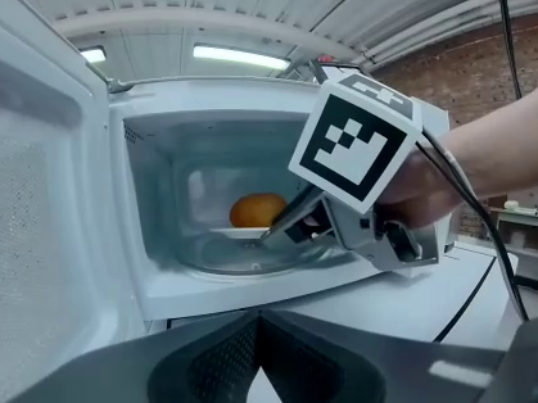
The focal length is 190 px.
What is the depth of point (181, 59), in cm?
217.0
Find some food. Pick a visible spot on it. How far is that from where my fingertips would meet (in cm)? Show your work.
Where the fingertips would meet: at (276, 309), depth ≈ 11.0 cm
Food: at (257, 209), depth ≈ 27.1 cm
Ahead = object depth − fingertip depth = 27.1 − 11.0 = 16.1 cm
Right of the fingertips ≈ -1.5 cm
Down from the fingertips ≈ -6.9 cm
Total distance = √(ahead² + right² + down²) = √(16.1² + (-1.5)² + (-6.9)²) = 17.6 cm
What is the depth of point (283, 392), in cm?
8.0
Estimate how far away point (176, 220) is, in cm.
40.9
